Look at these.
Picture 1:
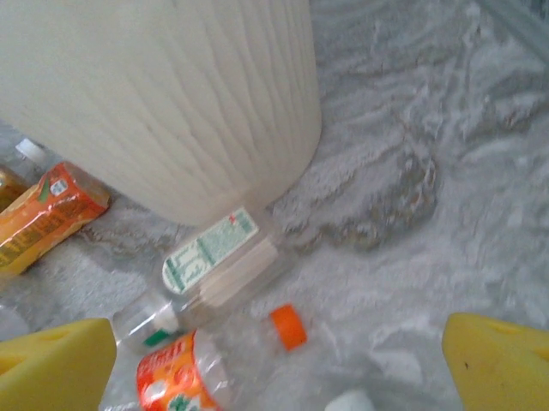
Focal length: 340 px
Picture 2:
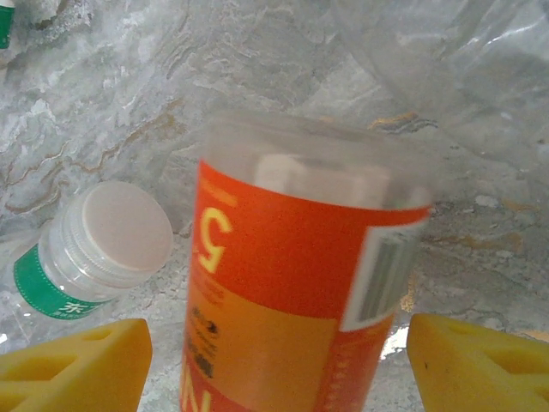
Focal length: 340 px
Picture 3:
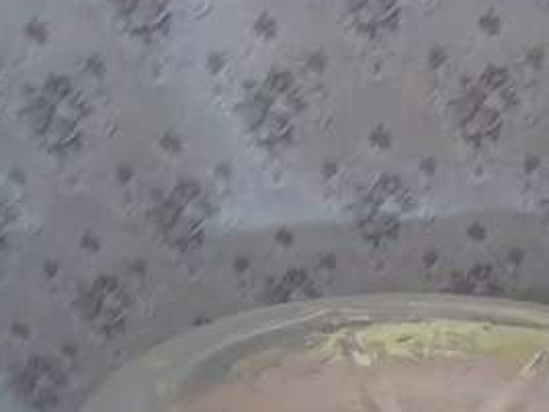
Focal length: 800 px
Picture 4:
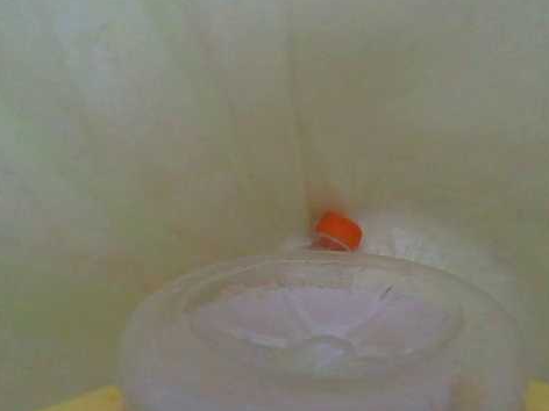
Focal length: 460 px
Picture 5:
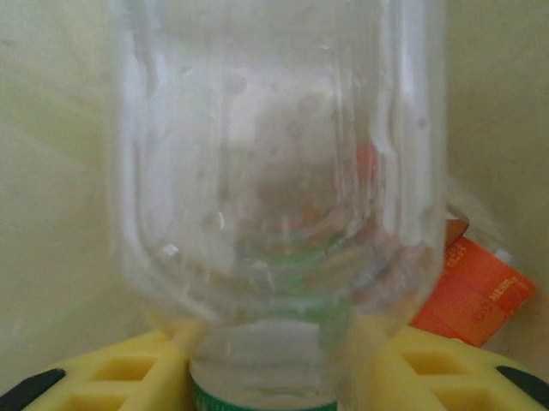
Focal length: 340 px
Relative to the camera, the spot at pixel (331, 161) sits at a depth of 11.1 cm.
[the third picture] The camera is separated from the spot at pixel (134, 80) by 44.4 cm.
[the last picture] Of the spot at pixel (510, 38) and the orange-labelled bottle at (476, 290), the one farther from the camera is the orange-labelled bottle at (476, 290).
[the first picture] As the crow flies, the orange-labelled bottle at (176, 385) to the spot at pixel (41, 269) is 24.0 cm.
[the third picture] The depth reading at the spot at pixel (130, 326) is 53.3 cm.
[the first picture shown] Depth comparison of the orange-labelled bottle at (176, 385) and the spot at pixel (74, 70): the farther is the orange-labelled bottle at (176, 385).
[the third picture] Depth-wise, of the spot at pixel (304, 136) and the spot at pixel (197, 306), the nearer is the spot at pixel (304, 136).
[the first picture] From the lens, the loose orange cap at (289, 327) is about 23.0 cm away.
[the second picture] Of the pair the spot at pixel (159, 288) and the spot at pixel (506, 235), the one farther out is the spot at pixel (159, 288).
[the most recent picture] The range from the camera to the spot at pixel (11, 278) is 11.8 cm.
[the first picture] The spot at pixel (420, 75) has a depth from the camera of 33.7 cm.
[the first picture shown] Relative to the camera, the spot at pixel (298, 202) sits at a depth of 30.8 cm.
